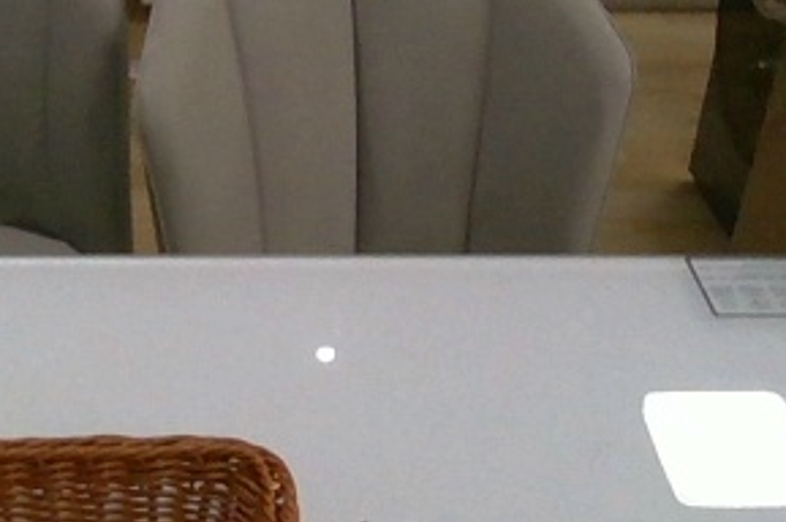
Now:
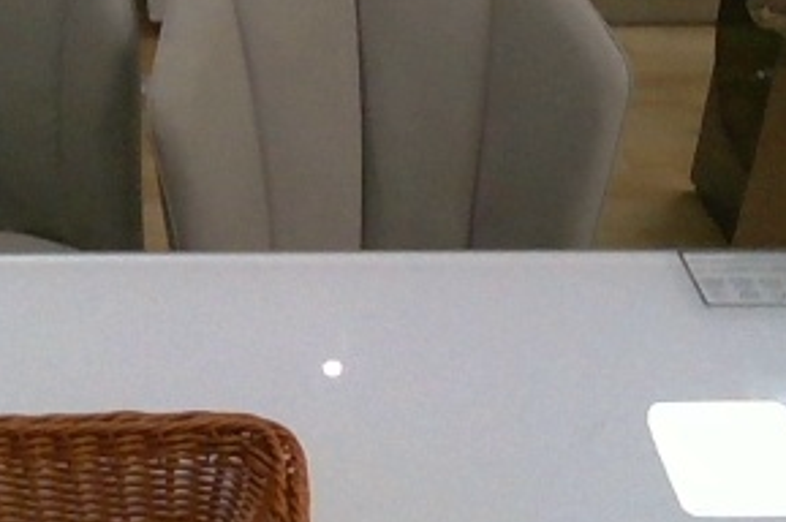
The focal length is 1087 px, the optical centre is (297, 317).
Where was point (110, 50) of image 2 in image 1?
[97, 38]
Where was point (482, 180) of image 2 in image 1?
[481, 177]
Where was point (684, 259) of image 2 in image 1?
[691, 265]
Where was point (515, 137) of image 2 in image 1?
[515, 133]
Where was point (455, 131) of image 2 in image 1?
[453, 127]
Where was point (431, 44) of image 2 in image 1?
[429, 36]
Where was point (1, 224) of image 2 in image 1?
out of view
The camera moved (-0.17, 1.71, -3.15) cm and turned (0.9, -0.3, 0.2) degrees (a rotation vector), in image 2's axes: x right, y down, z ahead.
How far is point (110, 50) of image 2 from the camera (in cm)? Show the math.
Match in image 1: (97, 38)
Lens distortion: small
With the camera's turn undone = (97, 38) rotated by (-0.9, 0.3, -0.2) degrees = (103, 57)
Disparity in x = 103 − 110 = -7 px, too small to triangulate
Depth by eye ≈ 116.2 cm
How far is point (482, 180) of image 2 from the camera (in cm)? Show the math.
Match in image 1: (481, 177)
Lens distortion: small
With the camera's turn undone = (481, 177) rotated by (-0.9, 0.3, -0.2) degrees = (486, 194)
Disparity in y = 194 − 180 = 14 px
Pixels from centre = 194 − 317 = -123 px
Depth = (focal length × move down − pixels from centre × move ahead) / disparity = (1087 × 1.71 − (-123) × (-3.15)) / 14 = (1858.77 − 387.45) / 14 = 1471.32 / 14 = 105.1 cm
